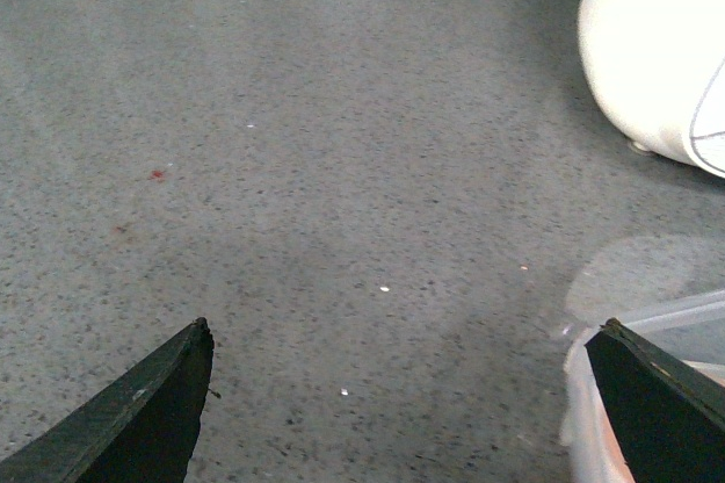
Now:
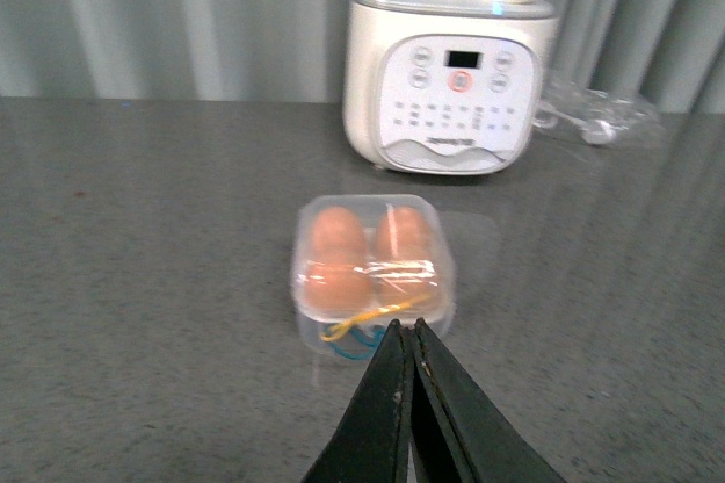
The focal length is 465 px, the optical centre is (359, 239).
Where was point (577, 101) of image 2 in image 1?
out of view
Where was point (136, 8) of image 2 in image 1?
out of view
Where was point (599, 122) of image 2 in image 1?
out of view
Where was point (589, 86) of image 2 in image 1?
out of view
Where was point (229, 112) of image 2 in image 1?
[368, 9]
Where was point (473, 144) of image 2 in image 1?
out of view
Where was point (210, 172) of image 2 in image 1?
[354, 137]
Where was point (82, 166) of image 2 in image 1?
[162, 112]
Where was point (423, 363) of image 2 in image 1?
on the gripper
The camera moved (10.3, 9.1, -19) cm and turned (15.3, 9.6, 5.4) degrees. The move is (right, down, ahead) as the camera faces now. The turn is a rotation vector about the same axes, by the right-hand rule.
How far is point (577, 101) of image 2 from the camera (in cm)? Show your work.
Match in image 1: out of view, so can't triangulate
Depth by eye ~ 62.1 cm
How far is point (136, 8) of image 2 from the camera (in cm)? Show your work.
Match in image 1: out of view, so can't triangulate
Depth by eye ~ 63.1 cm
